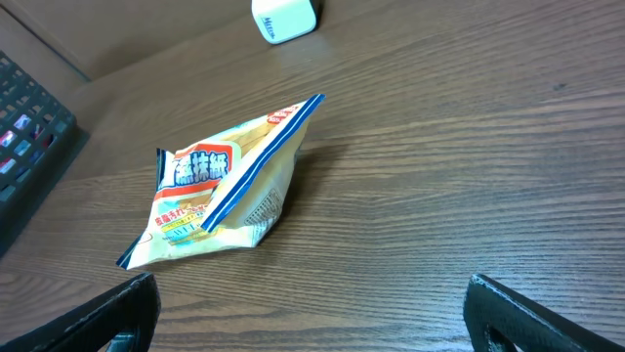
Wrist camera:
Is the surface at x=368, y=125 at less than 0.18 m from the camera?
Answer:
No.
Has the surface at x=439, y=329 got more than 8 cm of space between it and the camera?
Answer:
Yes.
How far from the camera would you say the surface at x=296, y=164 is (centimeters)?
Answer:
31.1 cm.
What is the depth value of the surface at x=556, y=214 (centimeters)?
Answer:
18.6 cm.
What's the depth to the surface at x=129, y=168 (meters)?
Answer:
0.473 m.
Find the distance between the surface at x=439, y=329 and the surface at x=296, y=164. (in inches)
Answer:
7.3 in.
